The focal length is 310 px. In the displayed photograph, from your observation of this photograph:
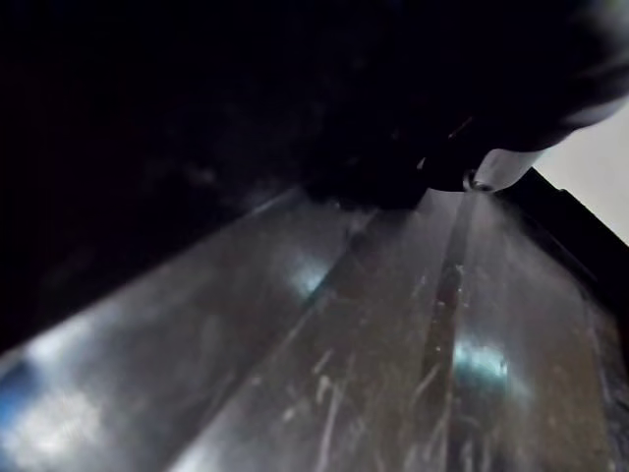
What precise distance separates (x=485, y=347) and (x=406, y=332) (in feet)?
0.102

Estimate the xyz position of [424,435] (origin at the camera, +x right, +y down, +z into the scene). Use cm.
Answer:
(2.3, 4.1, 7.0)

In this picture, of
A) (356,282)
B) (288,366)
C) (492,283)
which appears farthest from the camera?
(492,283)

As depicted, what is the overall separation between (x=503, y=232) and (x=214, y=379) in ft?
0.463

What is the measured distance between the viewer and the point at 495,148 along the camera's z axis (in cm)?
8.3

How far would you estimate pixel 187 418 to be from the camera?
0.164 ft

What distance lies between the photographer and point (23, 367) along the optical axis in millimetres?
60

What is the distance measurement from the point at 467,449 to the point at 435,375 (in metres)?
0.017

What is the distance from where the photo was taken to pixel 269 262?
73 millimetres

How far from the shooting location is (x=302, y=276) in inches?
2.94

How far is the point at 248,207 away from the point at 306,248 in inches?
0.84

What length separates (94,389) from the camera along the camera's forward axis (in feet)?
0.186

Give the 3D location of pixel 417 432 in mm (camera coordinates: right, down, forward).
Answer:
(22, 40, 70)

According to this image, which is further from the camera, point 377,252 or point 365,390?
point 377,252

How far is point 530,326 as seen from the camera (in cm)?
11.5

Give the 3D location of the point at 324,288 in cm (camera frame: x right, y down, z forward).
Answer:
(0.1, 0.9, 7.6)

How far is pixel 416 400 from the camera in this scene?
0.235 feet

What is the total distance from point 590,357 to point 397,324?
0.101 m

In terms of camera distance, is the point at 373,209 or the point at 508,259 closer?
the point at 373,209

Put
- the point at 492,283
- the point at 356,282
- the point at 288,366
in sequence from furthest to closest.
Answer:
1. the point at 492,283
2. the point at 356,282
3. the point at 288,366

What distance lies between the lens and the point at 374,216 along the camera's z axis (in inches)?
3.93

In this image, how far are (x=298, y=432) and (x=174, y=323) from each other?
0.030 metres
